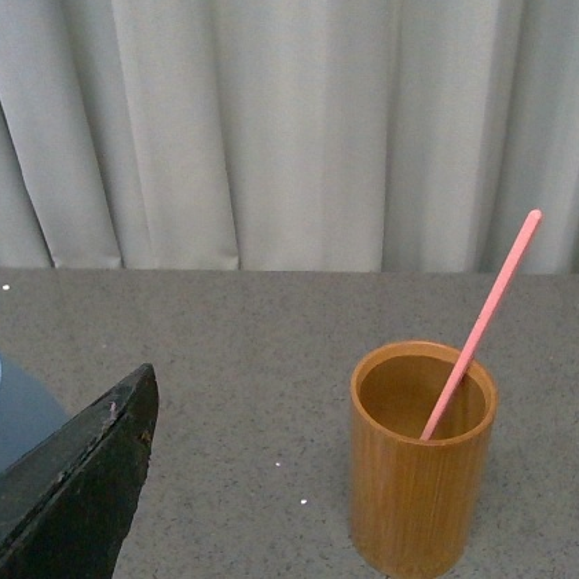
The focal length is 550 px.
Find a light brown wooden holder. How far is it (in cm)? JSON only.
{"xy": [413, 486], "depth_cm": 29.6}
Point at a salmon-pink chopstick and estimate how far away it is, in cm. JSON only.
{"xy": [535, 215], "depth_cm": 31.0}
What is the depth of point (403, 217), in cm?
66.9
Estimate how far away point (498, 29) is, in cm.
51.8
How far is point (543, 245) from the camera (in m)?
0.662
